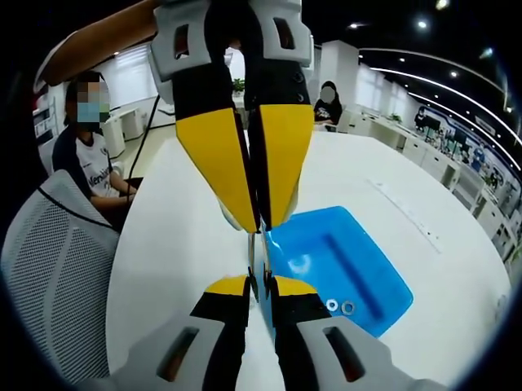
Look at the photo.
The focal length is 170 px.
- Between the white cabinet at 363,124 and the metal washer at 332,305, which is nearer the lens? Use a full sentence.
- Between the metal washer at 332,305 and the white cabinet at 363,124, the one that comes first in depth is the metal washer.
